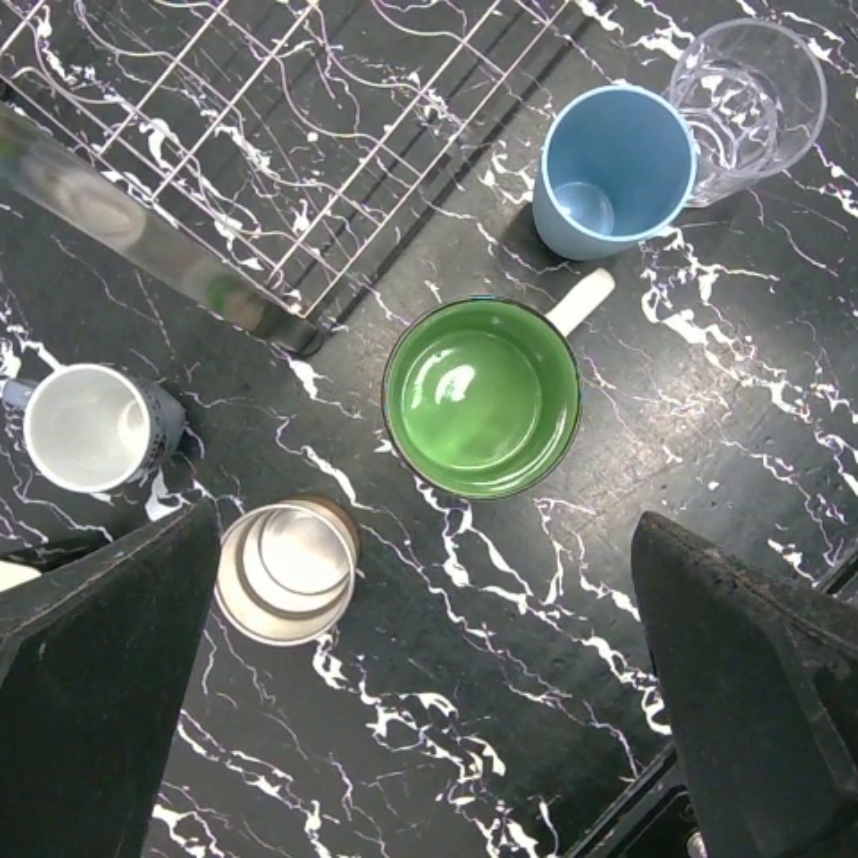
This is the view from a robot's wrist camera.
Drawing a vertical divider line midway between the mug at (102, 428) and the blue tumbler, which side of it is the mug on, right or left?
left
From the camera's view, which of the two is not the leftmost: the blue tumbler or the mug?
the blue tumbler
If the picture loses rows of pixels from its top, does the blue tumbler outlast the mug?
no
